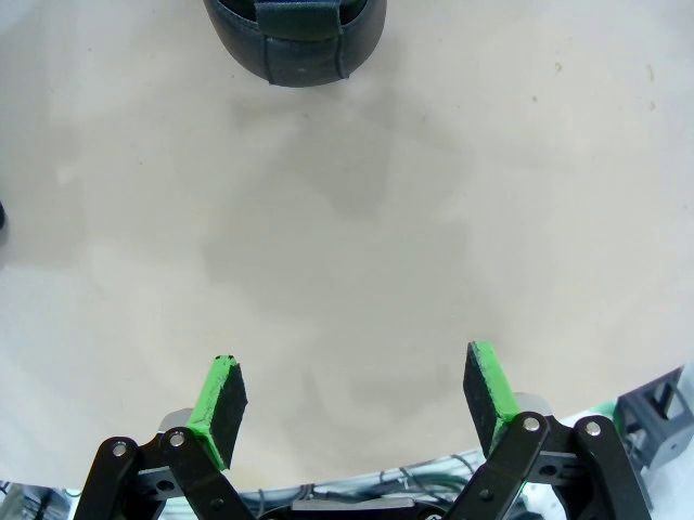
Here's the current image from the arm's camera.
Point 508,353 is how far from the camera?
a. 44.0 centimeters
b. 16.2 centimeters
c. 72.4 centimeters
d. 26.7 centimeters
d
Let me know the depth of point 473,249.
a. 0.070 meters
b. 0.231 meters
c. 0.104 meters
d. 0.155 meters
b
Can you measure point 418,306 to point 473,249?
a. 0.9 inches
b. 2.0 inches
b
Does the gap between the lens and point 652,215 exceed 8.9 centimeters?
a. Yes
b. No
a
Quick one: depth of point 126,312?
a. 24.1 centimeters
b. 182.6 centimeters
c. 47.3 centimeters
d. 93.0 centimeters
a
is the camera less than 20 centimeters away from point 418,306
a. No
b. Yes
a
